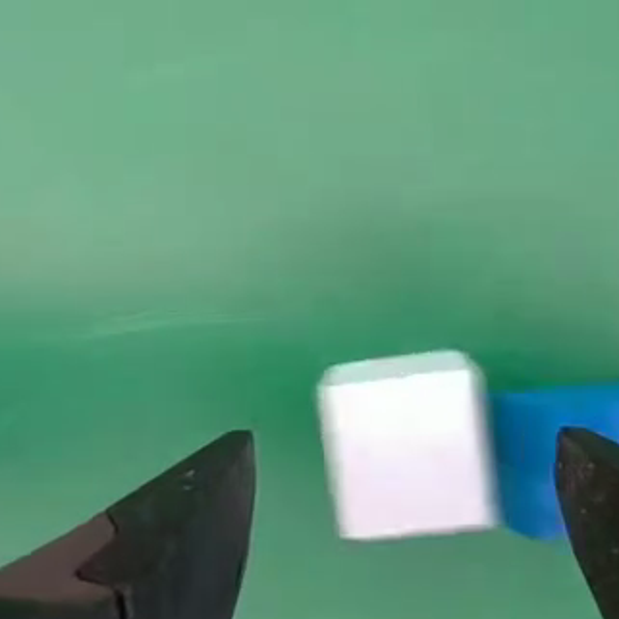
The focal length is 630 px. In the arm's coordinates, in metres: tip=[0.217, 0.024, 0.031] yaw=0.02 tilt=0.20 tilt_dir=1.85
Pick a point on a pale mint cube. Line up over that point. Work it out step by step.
Pale mint cube: at (402, 444)
Where the gripper would land: (400, 447)
Gap right in the image ≈ 0.000 m
Gap up in the image ≈ 0.001 m
Image right, in the arm's axes = (cos(yaw), sin(yaw)) = (cos(0.02), sin(0.02)) = (1.000, 0.020)
Image up, in the arm's axes = (-sin(yaw), cos(yaw)) = (-0.020, 1.000)
Move = gap right × image right + gap up × image up = 0.000 × (1.000, 0.020) + 0.001 × (-0.020, 1.000) = (0.000, 0.001) m
Goal = tip + move = (0.217, 0.024) + (0.000, 0.001) = (0.217, 0.025) m
Distance to move = √(0.000² + 0.001²) = 0.001 m
Lined up to begin with (within 0.02 m)? 0.001 < 0.02, so yes
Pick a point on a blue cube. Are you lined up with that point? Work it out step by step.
Blue cube: at (535, 438)
Where the gripper would land: (400, 447)
Gap right in the image ≈ 0.028 m
Gap up in the image ≈ -0.001 m
Image right, in the arm's axes = (cos(yaw), sin(yaw)) = (cos(0.02), sin(0.02)) = (1.000, 0.020)
Image up, in the arm's axes = (-sin(yaw), cos(yaw)) = (-0.020, 1.000)
Move = gap right × image right + gap up × image up = 0.028 × (1.000, 0.020) + (-0.001) × (-0.020, 1.000) = (0.028, 0.000) m
Goal = tip + move = (0.217, 0.024) + (0.028, 0.000) = (0.245, 0.024) m
Distance to move = √(0.028² + 0.000²) = 0.028 m
Lined up (within 0.02 m)? 0.028 ≥ 0.02, so no
